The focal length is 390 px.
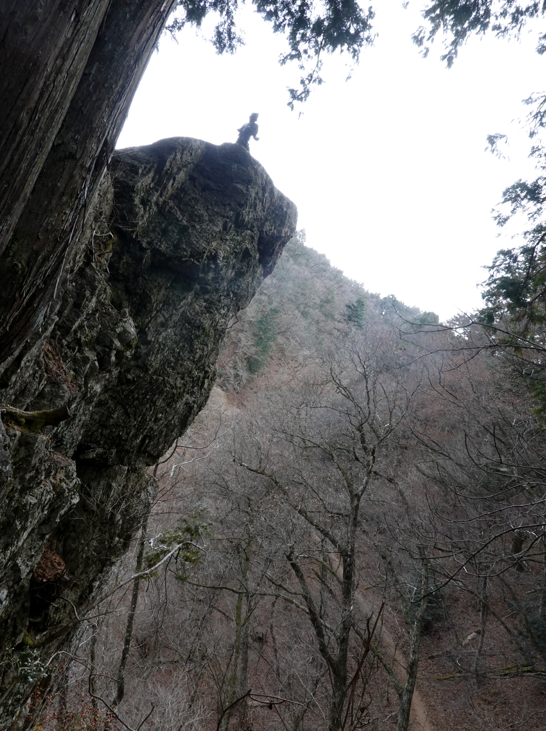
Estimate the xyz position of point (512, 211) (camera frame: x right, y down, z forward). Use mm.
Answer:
(3297, -2128, 5352)

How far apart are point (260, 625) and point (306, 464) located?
547cm

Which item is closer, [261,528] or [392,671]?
[392,671]

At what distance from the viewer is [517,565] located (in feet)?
37.8

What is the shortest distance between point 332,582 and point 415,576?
177 inches

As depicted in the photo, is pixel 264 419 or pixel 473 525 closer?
pixel 473 525

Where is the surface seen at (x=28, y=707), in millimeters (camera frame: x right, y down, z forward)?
(-2997, 4198, 4758)

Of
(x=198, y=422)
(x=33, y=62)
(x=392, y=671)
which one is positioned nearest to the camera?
(x=33, y=62)

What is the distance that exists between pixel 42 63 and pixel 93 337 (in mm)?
3515

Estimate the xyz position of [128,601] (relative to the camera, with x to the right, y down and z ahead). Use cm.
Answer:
(-428, 697, 1148)

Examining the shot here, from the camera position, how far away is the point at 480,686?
1148 centimetres

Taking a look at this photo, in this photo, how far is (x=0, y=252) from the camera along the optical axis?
1405 millimetres

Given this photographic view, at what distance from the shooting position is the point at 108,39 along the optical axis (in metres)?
1.66

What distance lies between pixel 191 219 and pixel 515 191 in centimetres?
458

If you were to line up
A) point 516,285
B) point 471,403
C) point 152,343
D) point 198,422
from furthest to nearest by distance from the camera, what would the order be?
point 198,422 > point 471,403 > point 152,343 > point 516,285

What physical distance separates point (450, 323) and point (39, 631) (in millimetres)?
16039

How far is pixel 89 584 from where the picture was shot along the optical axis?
17.6ft

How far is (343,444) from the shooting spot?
48.7 ft

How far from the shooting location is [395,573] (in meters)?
9.48

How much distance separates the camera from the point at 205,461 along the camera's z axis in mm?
15055

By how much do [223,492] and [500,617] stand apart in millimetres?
9674

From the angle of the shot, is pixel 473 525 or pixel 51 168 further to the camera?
pixel 473 525

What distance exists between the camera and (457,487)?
915 centimetres
